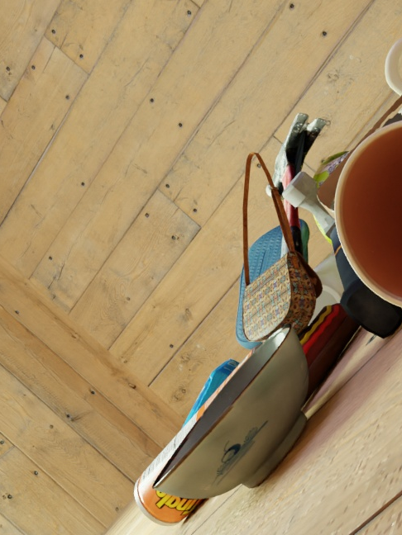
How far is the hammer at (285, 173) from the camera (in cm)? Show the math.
Edges: (323, 119), (318, 295)
Physical size parallel to the image plane: about 19.8 cm
Size in the image = sqrt((323 - 318)^2 + (295 - 119)^2) = 176 px
Focal length: about 760 px
Depth = focal length * physical size / size in the image = 760 * 19.8 / 176 = 85.5 cm
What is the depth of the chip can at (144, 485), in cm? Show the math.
Edges: (239, 363), (139, 508)
Physical size parallel to the image plane: about 16.9 cm
Size in the image = sqrt((239 - 139)^2 + (508 - 363)^2) = 176 px
Depth = focal length * physical size / size in the image = 760 * 16.9 / 176 = 73.0 cm
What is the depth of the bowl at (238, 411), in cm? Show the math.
Edges: (296, 334), (178, 497)
Physical size parallel to the image plane: about 14.5 cm
Size in the image = sqrt((296 - 178)^2 + (497 - 334)^2) = 201 px
Depth = focal length * physical size / size in the image = 760 * 14.5 / 201 = 54.8 cm
